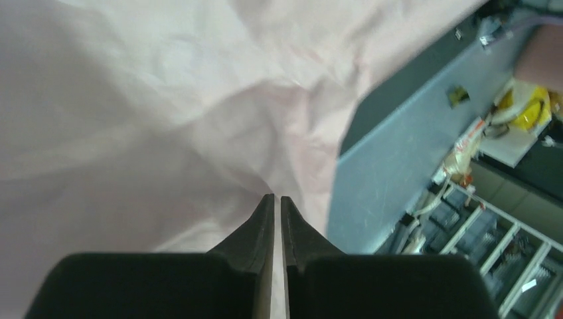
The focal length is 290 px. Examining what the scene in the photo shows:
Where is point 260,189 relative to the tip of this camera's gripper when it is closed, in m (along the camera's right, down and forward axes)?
(-0.011, -0.003, 0.019)

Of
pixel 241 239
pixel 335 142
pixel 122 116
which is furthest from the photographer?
pixel 335 142

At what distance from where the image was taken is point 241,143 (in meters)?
0.15

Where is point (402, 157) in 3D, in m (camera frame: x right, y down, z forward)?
(0.166, -0.006, 0.395)

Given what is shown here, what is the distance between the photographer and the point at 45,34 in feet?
0.29

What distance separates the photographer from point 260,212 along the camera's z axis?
0.366ft

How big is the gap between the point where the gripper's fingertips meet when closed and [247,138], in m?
0.04

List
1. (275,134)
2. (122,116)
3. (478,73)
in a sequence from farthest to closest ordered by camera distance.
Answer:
(478,73) > (275,134) > (122,116)

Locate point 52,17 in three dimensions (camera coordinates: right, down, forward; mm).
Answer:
(-70, -44, 86)

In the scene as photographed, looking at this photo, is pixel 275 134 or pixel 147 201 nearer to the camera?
pixel 147 201

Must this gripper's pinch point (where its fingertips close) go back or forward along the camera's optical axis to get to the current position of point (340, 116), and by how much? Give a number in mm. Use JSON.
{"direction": "forward", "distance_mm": 34}

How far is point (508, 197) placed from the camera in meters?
2.91

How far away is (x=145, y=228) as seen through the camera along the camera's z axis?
0.463 feet

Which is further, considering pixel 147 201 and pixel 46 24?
pixel 147 201

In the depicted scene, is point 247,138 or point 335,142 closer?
point 247,138

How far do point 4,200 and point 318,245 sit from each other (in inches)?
4.38

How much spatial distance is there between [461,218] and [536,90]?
2.79 m

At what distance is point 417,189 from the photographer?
0.59 meters

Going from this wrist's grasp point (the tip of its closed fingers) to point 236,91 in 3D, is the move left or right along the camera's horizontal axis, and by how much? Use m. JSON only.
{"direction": "left", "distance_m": 0.021}

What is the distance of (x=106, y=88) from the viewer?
0.10 m

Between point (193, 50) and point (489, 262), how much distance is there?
3574mm

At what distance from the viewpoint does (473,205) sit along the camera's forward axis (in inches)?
117.90

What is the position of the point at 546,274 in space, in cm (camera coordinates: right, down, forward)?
(255.7, 108.4, 275.0)

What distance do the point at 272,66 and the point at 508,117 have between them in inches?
28.38

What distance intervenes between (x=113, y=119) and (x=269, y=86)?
74 mm

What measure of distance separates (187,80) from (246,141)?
44 mm

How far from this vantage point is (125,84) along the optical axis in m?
0.11
